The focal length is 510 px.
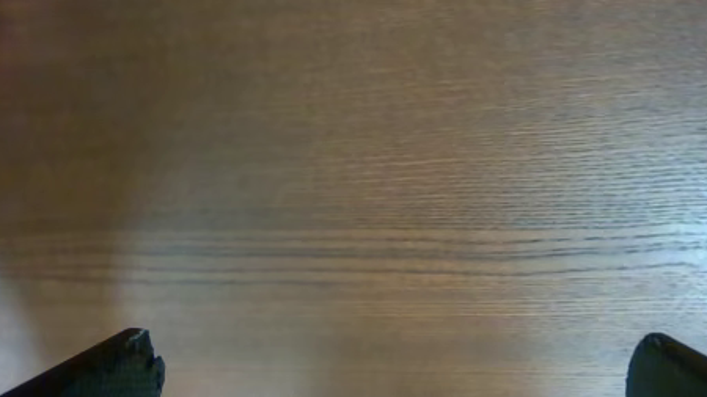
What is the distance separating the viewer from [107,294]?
0.334 m

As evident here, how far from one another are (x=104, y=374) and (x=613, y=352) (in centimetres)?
27.9

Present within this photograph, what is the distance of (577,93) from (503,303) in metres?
0.123

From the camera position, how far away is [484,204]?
256 mm

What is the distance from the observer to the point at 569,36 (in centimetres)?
21.2

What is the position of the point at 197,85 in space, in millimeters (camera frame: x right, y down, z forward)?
(-77, -57, 257)

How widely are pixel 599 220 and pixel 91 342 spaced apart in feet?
1.077

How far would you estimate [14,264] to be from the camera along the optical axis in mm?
338

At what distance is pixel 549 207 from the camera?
25.0 centimetres

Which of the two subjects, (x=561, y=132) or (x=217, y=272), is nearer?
(x=561, y=132)

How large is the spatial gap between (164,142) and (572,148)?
20.8 centimetres

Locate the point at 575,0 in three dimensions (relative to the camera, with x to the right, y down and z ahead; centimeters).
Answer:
(9.5, -8.4, 20.5)

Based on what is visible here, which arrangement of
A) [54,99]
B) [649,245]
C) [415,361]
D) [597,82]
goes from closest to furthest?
[597,82], [649,245], [54,99], [415,361]

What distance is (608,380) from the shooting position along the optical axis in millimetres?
291

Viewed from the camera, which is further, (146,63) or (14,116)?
(14,116)

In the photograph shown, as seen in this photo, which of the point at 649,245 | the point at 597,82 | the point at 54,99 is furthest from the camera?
the point at 54,99

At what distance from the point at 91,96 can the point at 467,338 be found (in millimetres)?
244

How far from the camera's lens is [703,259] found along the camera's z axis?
0.807 ft

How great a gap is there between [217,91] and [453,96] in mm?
116

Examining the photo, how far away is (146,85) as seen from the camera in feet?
0.863

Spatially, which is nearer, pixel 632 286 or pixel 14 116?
pixel 632 286

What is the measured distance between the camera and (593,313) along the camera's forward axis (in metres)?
0.273

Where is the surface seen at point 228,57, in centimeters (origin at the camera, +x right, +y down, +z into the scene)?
(-6.0, -6.8, 24.8)
